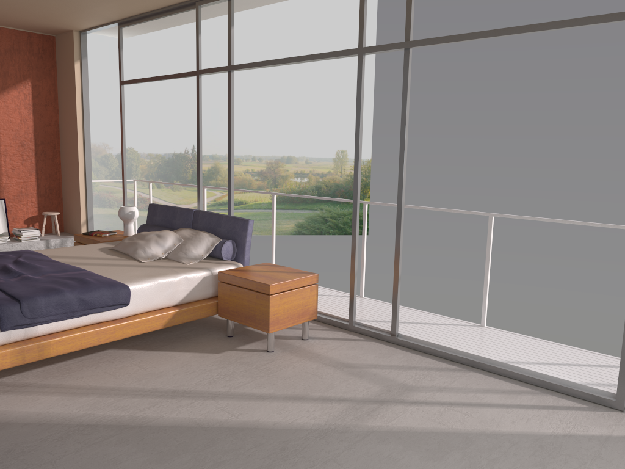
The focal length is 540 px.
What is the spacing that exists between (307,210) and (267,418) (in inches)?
884

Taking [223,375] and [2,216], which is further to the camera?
[2,216]

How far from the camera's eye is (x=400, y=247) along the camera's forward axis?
442 centimetres

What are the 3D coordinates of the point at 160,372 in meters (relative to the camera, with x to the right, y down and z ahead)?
(-1.08, 0.98, 3.82)

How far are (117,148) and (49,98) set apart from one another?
1674 cm

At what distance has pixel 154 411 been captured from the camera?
3260 millimetres

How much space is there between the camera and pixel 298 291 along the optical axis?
14.3 ft

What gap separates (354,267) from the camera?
470cm

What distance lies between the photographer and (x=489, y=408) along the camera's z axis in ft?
11.2

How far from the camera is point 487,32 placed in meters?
3.73

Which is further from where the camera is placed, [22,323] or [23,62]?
[23,62]

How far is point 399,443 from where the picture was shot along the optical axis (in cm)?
297

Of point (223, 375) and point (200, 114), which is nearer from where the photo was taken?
point (223, 375)

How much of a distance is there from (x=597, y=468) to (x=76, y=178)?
731 centimetres

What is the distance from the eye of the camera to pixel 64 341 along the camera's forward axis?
3.63 metres

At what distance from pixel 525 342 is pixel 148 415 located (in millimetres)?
2962

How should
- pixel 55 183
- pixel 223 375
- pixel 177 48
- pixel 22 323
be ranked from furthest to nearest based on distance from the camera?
pixel 177 48, pixel 55 183, pixel 223 375, pixel 22 323

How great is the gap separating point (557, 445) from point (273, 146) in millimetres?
22708

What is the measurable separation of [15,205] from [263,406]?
6.06 meters

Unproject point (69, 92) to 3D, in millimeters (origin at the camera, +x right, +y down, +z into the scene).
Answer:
(-3462, -2025, 7724)

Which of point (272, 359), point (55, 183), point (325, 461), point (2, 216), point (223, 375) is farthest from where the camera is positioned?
point (55, 183)

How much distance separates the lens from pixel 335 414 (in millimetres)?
3276

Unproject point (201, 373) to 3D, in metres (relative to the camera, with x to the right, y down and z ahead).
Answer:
(-0.78, 0.98, 3.83)
